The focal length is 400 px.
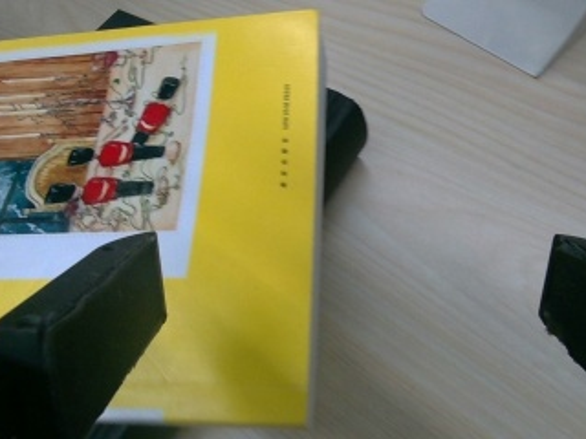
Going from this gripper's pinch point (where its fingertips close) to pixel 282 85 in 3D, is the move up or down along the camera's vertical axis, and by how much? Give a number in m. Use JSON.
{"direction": "up", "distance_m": 0.055}

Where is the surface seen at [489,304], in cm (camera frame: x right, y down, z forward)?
(7.9, 3.4, 15.5)

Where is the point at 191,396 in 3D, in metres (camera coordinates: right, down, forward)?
(-0.027, 0.047, 0.107)

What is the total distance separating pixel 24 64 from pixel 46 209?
7.1 cm

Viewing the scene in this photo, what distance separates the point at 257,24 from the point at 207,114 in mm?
42

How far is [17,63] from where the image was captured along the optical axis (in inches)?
6.69

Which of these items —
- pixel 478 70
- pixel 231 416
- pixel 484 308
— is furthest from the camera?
pixel 478 70

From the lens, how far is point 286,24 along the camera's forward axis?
152 mm

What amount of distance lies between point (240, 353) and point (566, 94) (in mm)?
202

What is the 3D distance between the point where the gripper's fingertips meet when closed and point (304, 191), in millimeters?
25

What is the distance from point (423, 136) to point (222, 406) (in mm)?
153

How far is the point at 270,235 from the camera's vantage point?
0.403ft

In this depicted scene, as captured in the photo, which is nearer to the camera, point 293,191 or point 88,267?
point 88,267

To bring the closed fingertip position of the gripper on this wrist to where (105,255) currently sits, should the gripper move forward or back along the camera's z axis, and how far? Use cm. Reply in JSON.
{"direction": "back", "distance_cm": 3.6}

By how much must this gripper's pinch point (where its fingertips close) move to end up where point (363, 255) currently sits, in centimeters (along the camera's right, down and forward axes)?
(1.5, 0.9, 6.1)

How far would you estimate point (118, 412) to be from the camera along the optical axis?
0.356 ft

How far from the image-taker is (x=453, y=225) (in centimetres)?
17.2

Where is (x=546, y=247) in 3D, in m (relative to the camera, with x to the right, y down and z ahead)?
(0.107, 0.012, 0.161)

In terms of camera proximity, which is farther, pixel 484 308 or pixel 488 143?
pixel 488 143

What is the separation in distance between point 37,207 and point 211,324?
7.9 centimetres

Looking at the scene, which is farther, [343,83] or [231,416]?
[343,83]

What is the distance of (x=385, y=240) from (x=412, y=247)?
1.2 centimetres

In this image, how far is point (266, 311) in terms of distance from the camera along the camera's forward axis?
113 millimetres

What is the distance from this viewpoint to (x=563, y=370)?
14.1cm

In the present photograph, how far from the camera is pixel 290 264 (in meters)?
0.118

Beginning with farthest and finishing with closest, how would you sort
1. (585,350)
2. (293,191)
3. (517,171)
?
(517,171) → (293,191) → (585,350)

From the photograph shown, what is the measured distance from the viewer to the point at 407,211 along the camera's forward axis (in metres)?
0.178
